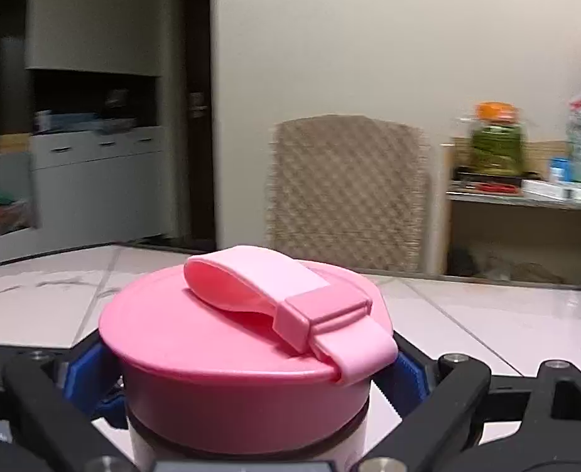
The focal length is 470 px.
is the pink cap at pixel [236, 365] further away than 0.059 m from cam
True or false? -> true
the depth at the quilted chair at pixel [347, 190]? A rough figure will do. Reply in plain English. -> Along the camera's viewing axis, the quilted chair at pixel [347, 190] is 1.3 m out.
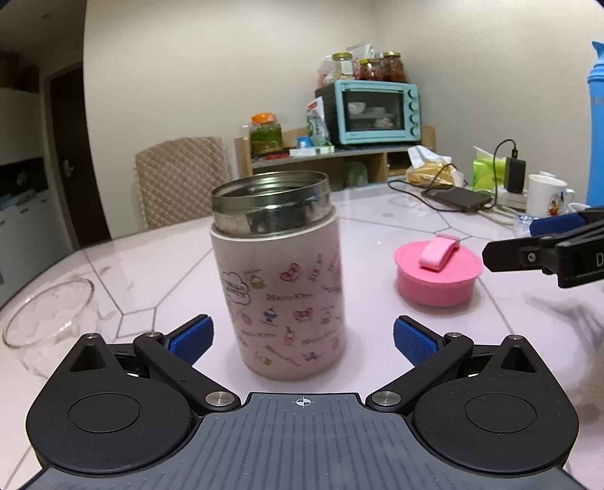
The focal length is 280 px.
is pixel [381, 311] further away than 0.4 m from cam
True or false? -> false
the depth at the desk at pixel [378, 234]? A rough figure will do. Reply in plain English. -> Along the camera's viewing axis, the desk at pixel [378, 234] is 0.4 m out.
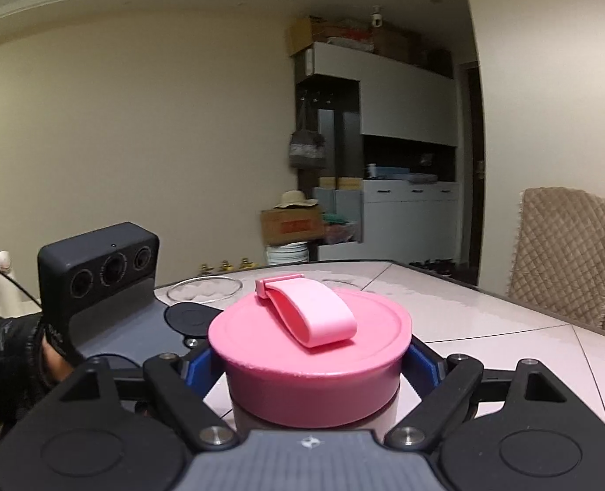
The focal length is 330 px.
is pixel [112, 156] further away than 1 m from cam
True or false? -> true
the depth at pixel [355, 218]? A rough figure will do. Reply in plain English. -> Along the camera's viewing axis, pixel [355, 218] is 2.5 m out.
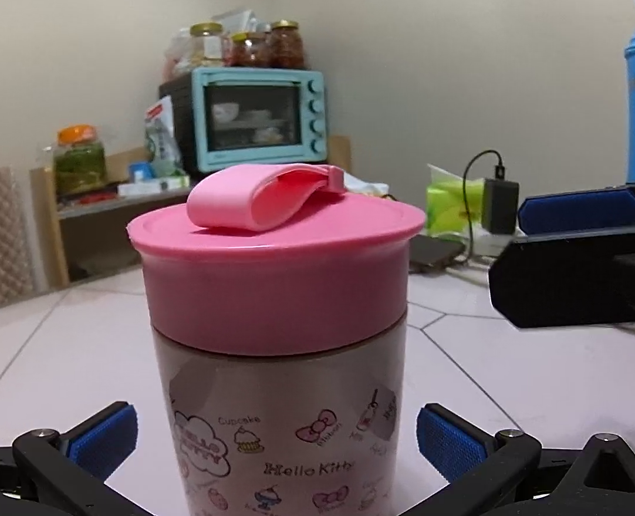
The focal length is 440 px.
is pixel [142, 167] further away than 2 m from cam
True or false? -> false
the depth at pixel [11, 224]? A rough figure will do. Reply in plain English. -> Along the camera's viewing axis, pixel [11, 224] is 0.9 m out.
